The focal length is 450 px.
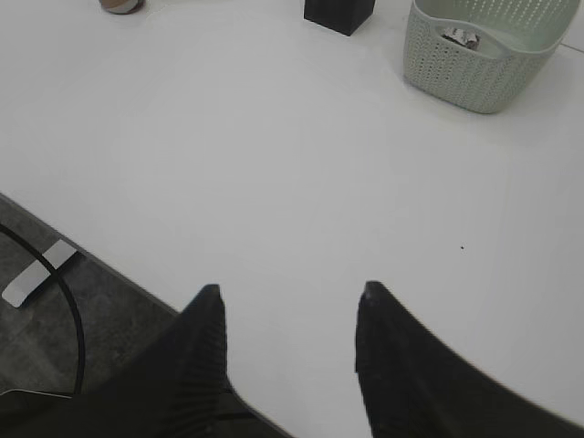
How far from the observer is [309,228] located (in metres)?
0.403

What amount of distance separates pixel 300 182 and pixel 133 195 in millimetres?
156

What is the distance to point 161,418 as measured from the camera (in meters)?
0.063

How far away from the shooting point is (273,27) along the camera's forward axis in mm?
590

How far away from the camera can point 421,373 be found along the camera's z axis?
0.247 feet

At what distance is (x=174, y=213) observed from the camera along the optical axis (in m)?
0.406

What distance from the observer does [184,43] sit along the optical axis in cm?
55.8

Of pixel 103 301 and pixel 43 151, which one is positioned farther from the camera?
pixel 103 301

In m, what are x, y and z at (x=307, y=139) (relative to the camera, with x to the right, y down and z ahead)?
(0.014, -0.066, 0.470)

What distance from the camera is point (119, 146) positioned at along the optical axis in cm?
44.9

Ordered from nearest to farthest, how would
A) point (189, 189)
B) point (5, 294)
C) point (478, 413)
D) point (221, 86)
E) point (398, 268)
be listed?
point (478, 413), point (398, 268), point (189, 189), point (221, 86), point (5, 294)

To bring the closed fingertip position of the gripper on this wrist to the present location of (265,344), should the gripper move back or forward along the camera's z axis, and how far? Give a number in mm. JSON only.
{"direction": "forward", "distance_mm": 218}

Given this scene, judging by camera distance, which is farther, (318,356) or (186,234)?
(186,234)

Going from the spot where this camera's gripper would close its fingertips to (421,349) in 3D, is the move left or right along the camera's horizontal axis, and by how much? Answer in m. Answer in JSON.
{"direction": "right", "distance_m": 0.025}

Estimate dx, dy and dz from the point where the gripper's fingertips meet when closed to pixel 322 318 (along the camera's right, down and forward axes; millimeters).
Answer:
(24, 67, 232)

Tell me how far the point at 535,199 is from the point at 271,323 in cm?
28.3

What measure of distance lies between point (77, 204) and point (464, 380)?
0.401 meters

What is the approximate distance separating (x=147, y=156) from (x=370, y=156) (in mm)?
225

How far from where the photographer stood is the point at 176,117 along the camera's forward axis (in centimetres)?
47.9

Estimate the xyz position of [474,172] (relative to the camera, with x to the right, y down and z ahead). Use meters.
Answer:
(0.182, -0.029, 0.454)

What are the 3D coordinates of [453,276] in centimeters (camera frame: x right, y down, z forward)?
(13.5, 6.4, 38.1)

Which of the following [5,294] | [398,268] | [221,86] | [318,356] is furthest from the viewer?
[5,294]

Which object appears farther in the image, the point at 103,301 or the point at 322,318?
the point at 103,301

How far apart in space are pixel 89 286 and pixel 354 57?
89.2 centimetres

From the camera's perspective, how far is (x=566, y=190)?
1.462 feet

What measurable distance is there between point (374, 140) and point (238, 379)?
27.4cm

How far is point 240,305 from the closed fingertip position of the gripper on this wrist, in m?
0.245
